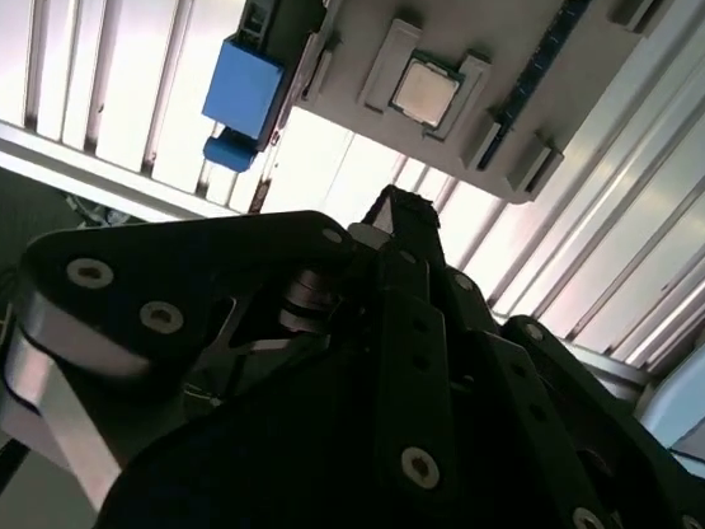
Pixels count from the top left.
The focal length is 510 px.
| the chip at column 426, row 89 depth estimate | 11.8 in |
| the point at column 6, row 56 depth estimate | 12.7 in |
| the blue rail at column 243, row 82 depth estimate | 6.5 in |
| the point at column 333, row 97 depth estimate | 12.4 in |
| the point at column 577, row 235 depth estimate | 14.5 in |
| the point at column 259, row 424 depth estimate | 2.7 in |
